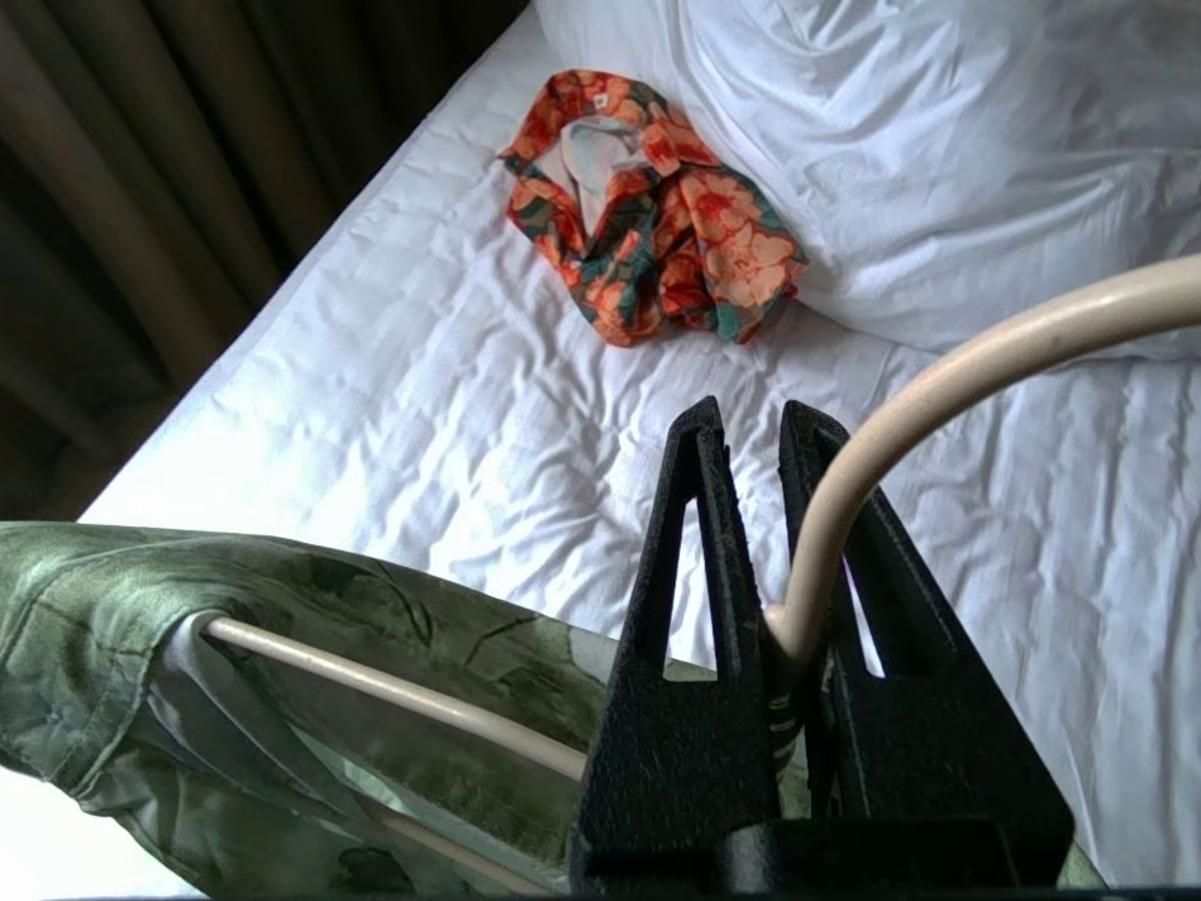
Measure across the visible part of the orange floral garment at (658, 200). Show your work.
Real size ~ 22.8 cm
Endpoints: (569, 290), (710, 149)
Size in the image = sqrt((710 - 569)**2 + (290 - 149)**2) = 199 px
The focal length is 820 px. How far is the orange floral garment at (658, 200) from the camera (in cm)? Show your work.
Depth = focal length * real size / size in the image = 820 * 22.8 / 199 = 93.9 cm
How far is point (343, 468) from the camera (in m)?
0.828
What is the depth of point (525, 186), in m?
1.004
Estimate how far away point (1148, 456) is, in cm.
85.4
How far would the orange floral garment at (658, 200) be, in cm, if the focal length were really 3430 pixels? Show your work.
Depth = focal length * real size / size in the image = 3430 * 22.8 / 199 = 393.0 cm
